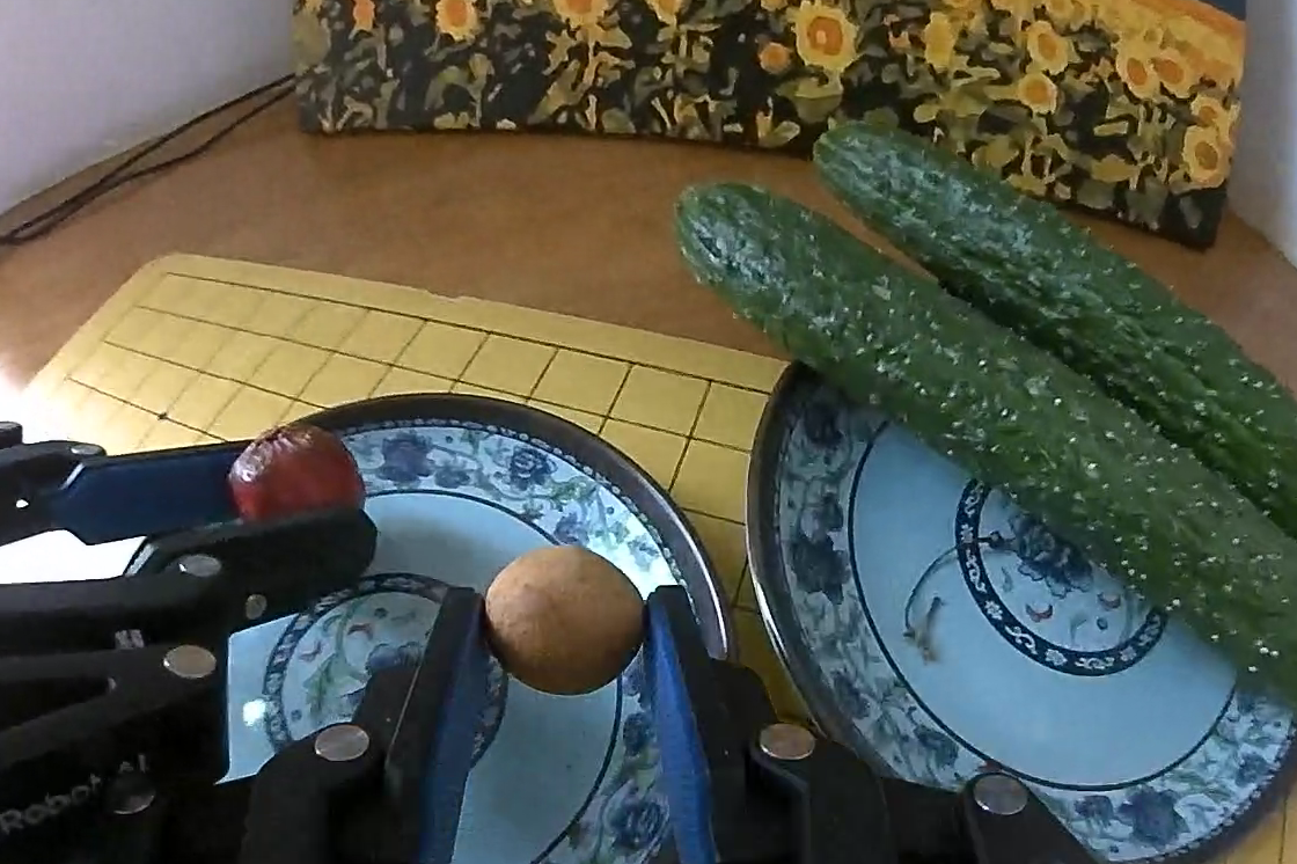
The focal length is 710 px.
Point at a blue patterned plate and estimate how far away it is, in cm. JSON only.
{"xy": [944, 631], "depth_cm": 13.7}
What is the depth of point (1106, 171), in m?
0.241
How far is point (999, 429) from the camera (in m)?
0.125
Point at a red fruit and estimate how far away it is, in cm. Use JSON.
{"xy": [300, 469], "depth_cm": 14.2}
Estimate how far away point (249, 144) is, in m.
0.366
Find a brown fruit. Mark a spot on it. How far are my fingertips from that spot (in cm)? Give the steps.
Where the fingertips would meet: at (575, 620), depth ≈ 12.9 cm
Brown fruit: at (564, 616), depth ≈ 10.5 cm
Forward = object depth − fingertip depth = 10.5 − 12.9 = -2.4 cm
Right of the fingertips ≈ -0.2 cm
Down from the fingertips ≈ -0.7 cm
Straight-line distance = √(forward² + right² + down²) = √((-2.4)² + (-0.2)² + (-0.7)²) = 2.5 cm
